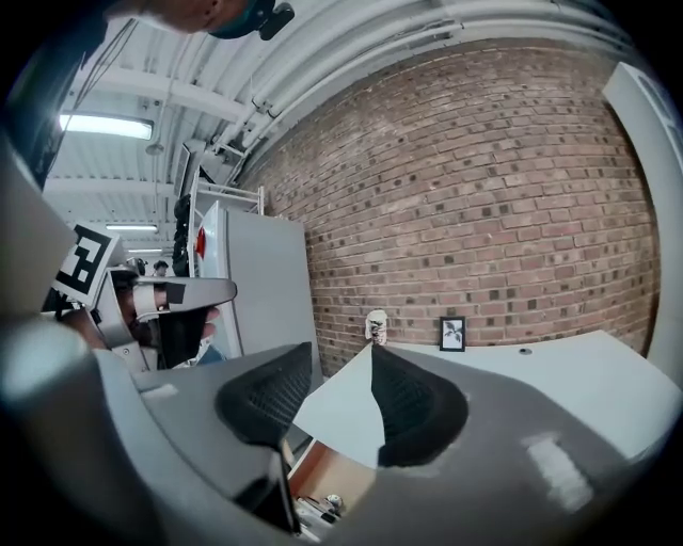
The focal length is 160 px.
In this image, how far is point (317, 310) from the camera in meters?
1.060

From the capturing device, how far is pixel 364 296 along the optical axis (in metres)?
0.852

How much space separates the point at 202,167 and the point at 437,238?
223.1 cm

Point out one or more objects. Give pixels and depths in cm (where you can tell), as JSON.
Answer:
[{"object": "cup", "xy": [376, 325], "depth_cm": 69.4}, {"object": "drawer", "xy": [320, 484]}]

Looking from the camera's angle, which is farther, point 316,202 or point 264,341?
point 316,202

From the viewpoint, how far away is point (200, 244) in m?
0.652

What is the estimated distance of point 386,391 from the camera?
0.087 meters

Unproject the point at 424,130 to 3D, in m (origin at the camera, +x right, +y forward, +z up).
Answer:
(0.409, 0.593, 0.674)

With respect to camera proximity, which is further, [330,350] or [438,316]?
[330,350]

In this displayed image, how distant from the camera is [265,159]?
4.539 feet

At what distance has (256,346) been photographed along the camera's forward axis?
2.152 ft

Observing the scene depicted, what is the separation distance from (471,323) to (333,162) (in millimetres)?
1137

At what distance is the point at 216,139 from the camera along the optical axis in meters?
1.237

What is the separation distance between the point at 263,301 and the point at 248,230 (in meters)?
0.339

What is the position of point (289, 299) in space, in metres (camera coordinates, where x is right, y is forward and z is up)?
(-0.276, 0.851, -0.167)

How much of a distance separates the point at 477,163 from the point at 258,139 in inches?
64.29

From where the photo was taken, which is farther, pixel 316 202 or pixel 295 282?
pixel 316 202

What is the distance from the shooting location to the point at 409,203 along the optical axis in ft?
2.244
